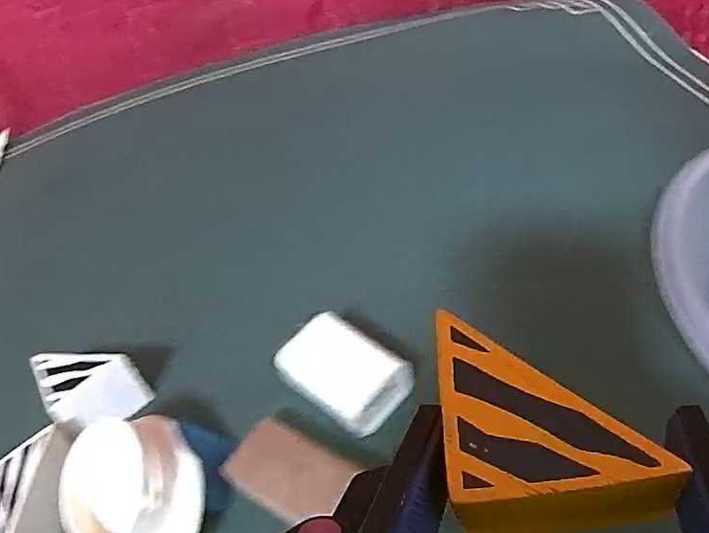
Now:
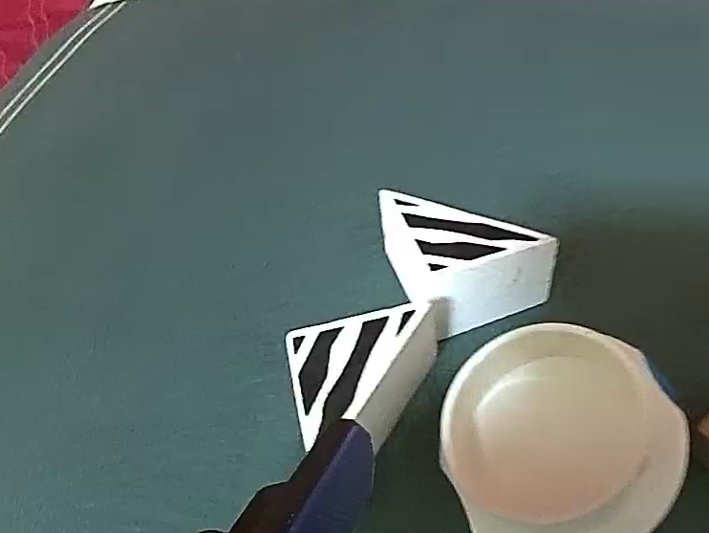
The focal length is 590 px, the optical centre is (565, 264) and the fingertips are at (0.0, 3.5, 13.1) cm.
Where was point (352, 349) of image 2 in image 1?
[18, 469]
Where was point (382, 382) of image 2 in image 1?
[34, 486]
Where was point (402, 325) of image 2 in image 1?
[41, 445]
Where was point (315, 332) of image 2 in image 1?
[2, 463]
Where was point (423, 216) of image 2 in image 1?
[53, 367]
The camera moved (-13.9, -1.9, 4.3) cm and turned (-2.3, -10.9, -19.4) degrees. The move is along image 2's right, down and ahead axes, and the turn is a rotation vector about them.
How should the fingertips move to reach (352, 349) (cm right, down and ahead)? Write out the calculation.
In image 1: (18, 469)
Lens distortion: too large to triangulate
Estimated depth ≈ 14.0 cm
Right of the camera ≈ -5.3 cm
Down from the camera ≈ 2.1 cm
From the fingertips = (right, down, depth) − fingertips = (-5.3, 2.1, 14.0) − (0.0, 3.5, 13.1) = (-5.3, -1.4, 0.9) cm
Between the fingers? no
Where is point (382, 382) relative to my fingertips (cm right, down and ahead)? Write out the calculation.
In image 1: (34, 486)
Lens distortion: too large to triangulate
Estimated depth ≈ 13.8 cm
Right of the camera ≈ -4.5 cm
Down from the camera ≈ 2.9 cm
From the fingertips = (right, down, depth) − fingertips = (-4.5, 2.9, 13.8) − (0.0, 3.5, 13.1) = (-4.5, -0.6, 0.7) cm
Between the fingers? maybe
